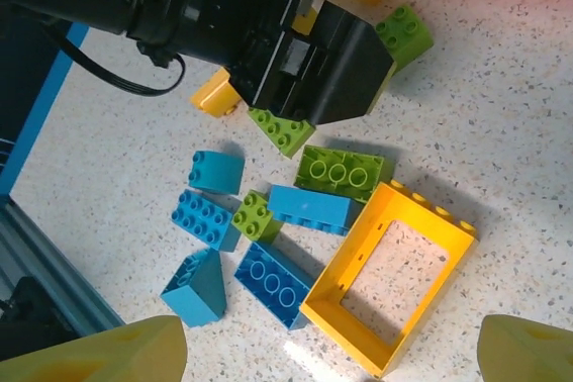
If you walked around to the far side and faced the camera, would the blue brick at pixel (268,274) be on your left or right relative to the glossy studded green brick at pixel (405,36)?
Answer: Right
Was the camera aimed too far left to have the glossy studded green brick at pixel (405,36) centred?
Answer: Yes
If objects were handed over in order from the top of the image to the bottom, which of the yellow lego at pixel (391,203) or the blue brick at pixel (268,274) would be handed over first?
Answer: The yellow lego
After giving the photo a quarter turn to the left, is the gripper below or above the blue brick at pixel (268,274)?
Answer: Above
